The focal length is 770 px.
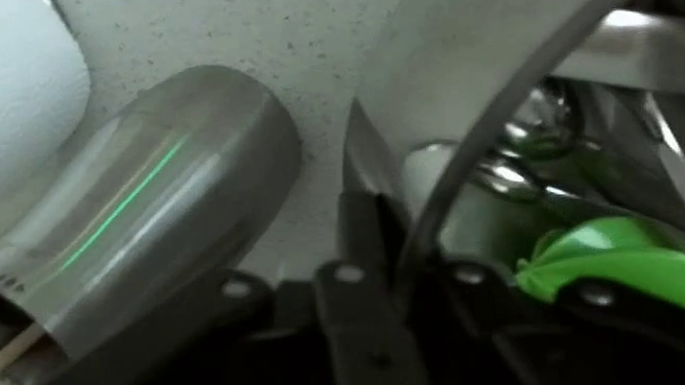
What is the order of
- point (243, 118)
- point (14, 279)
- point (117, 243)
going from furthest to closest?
point (243, 118) > point (117, 243) > point (14, 279)

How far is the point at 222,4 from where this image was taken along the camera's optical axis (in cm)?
32.8

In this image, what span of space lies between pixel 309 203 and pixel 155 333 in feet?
0.891

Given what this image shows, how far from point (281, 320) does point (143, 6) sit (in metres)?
0.261

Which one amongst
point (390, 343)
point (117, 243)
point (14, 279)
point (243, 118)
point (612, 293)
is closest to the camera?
point (390, 343)

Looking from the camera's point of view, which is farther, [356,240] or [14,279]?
[14,279]

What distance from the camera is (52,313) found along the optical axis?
249 mm

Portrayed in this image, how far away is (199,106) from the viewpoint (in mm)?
328

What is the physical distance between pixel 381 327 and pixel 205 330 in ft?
0.082

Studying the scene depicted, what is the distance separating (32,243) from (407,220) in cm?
16.9

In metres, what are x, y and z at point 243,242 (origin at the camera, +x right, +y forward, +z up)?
(-0.044, 0.334, -0.022)

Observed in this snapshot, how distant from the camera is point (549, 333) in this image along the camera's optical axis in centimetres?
11.0

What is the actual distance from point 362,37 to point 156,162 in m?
0.098

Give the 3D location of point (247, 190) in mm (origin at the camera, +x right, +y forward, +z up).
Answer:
(-41, 328, 1)

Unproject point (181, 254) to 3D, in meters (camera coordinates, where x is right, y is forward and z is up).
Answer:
(-0.064, 0.298, -0.024)

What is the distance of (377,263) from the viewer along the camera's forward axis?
0.137m

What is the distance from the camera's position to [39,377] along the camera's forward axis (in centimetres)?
28.0

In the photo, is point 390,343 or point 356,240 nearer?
point 390,343

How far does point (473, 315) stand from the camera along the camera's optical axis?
0.400ft

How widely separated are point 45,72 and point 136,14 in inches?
2.10

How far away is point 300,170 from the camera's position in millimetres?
368

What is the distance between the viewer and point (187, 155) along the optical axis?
1.018ft
